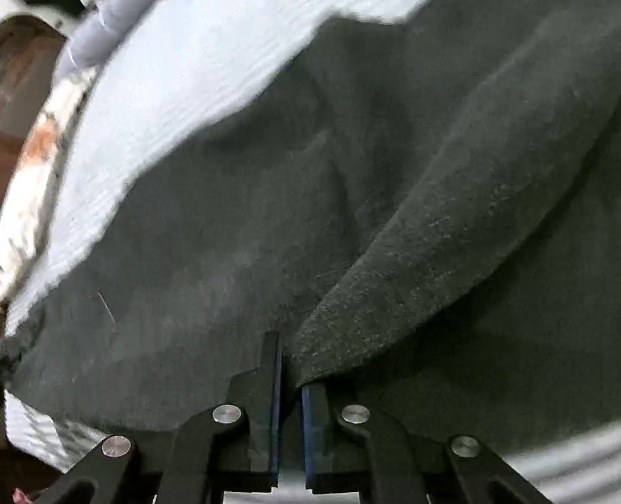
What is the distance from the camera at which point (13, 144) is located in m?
0.936

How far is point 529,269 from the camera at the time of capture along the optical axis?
12.0cm

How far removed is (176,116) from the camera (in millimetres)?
303

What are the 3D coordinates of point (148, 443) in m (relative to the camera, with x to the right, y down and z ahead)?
(-0.037, 0.045, 0.068)

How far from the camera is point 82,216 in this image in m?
0.423

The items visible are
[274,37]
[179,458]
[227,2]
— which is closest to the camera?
[179,458]

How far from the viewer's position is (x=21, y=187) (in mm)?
588

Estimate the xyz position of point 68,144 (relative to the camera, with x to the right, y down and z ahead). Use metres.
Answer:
(-0.616, -0.279, 0.736)

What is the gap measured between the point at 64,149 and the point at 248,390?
90.7cm

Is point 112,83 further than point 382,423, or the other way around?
point 112,83

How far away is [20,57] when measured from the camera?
1.038m

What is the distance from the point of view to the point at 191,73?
0.321 meters

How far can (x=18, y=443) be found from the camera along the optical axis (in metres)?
0.496

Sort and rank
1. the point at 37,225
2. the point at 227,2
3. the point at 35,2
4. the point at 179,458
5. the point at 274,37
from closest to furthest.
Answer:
1. the point at 179,458
2. the point at 274,37
3. the point at 227,2
4. the point at 37,225
5. the point at 35,2

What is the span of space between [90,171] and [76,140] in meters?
0.343

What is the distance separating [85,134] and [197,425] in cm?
78.1

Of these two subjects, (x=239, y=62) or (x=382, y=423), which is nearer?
(x=382, y=423)

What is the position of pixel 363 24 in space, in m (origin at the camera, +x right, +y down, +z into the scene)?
(0.034, -0.137, 0.182)

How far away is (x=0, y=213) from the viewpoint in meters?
0.837

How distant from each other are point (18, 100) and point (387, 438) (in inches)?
64.59

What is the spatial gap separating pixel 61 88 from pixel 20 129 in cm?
44.3

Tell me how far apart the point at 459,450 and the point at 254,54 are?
0.927 ft

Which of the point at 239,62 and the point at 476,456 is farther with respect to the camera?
the point at 239,62
